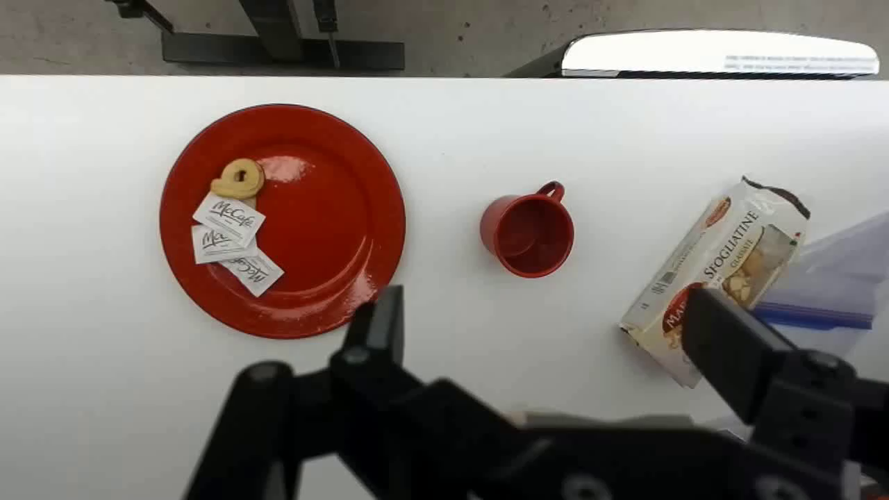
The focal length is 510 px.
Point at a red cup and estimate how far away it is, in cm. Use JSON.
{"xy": [528, 235], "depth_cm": 62.0}
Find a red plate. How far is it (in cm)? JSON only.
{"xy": [326, 215], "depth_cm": 58.1}
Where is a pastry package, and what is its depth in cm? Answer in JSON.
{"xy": [716, 278], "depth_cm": 60.6}
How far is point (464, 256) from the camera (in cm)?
62.1
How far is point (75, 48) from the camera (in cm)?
132.2
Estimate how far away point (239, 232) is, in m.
0.555
